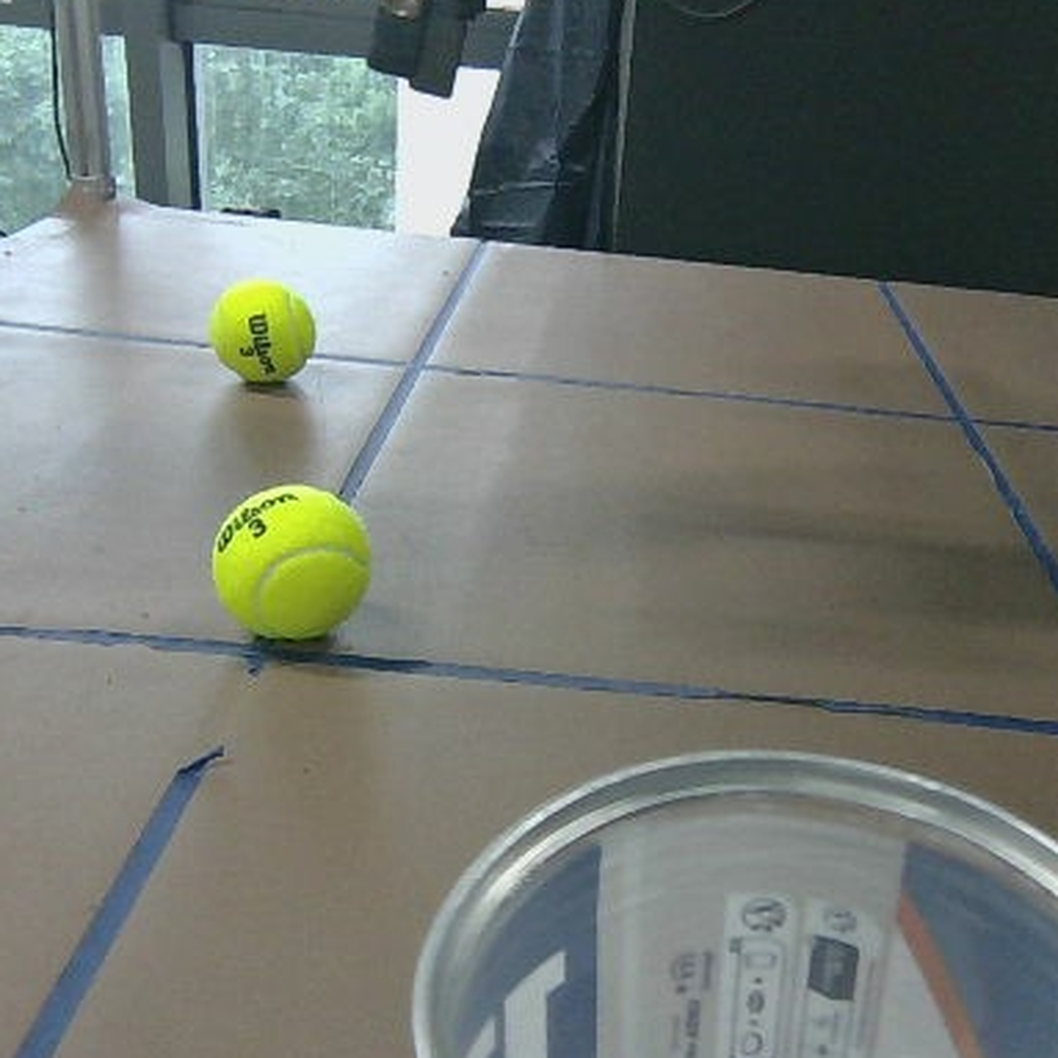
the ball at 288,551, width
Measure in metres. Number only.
0.065
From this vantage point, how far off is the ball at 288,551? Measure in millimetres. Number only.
545
